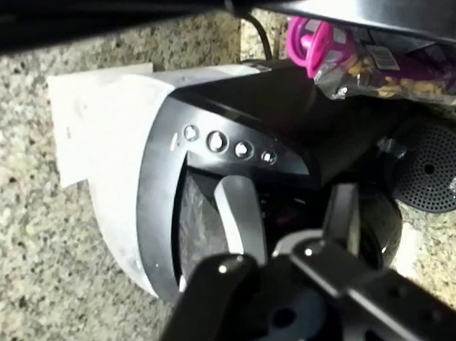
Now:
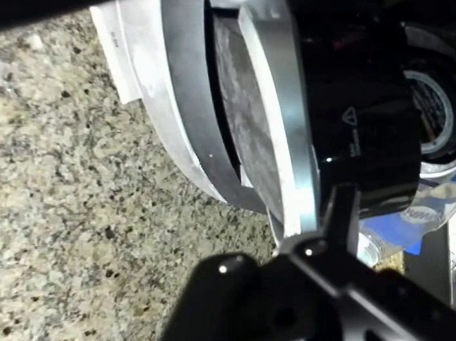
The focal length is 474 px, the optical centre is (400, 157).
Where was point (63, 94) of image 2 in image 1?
[10, 180]
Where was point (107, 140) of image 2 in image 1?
[41, 218]
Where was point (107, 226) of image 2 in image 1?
[22, 296]
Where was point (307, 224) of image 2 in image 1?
out of view
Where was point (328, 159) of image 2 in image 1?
hidden
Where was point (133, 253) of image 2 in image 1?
[40, 320]
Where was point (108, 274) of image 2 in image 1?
[13, 340]
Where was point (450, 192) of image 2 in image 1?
hidden
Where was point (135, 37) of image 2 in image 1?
[105, 158]
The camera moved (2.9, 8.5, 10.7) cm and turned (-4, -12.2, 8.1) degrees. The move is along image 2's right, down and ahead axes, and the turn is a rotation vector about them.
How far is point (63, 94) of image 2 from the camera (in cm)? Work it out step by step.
Same point in image 1: (10, 180)
Lens distortion: small
Corrected for the turn = (10, 180) rotated by (4, 12.2, -8.1) degrees = (161, 187)
Parallax in x = 161 − 63 = 98 px
Pixels from centre = 161 − 400 = -239 px
Depth = (focal length × move right − pixels from centre × move ahead) ÷ parallax = (474 × 2.9 − (-239) × 10.7) ÷ 98 = (1374.6 − (-2557.3)) ÷ 98 = 3931.9 ÷ 98 = 40.1 cm
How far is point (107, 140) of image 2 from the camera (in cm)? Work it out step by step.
Same point in image 1: (41, 218)
Lens distortion: small
Corrected for the turn = (41, 218) rotated by (4, 12.2, -8.1) degrees = (190, 216)
Parallax in x = 190 − 107 = 83 px
Pixels from centre = 190 − 400 = -210 px
Depth = (focal length × move right − pixels from centre × move ahead) ÷ parallax = (474 × 2.9 − (-210) × 10.7) ÷ 83 = (1374.6 − (-2247)) ÷ 83 = 3621.6 ÷ 83 = 43.6 cm
